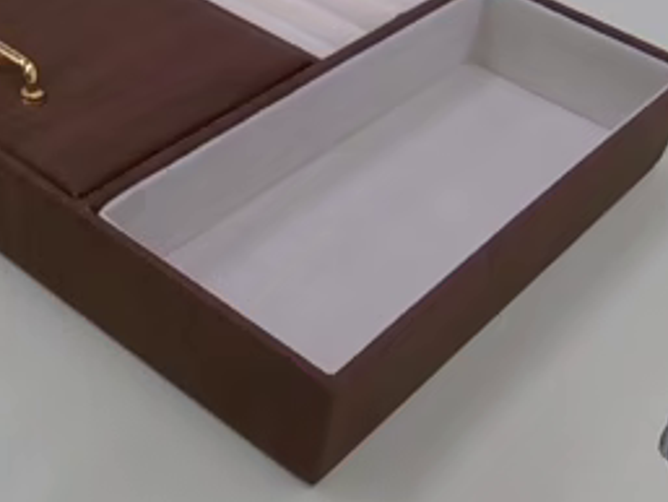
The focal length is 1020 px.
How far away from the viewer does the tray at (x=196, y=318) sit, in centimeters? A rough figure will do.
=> Its depth is about 18cm.
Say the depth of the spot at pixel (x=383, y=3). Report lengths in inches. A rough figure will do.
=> Roughly 11in from the viewpoint.
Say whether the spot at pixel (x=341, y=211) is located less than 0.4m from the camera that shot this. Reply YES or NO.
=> YES
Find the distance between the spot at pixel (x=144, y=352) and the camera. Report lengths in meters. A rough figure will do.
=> The camera is 0.20m from the spot at pixel (x=144, y=352).
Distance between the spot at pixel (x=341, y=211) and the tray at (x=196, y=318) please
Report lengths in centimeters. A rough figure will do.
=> They're about 7cm apart.
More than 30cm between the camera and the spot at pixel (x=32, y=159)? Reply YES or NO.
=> NO
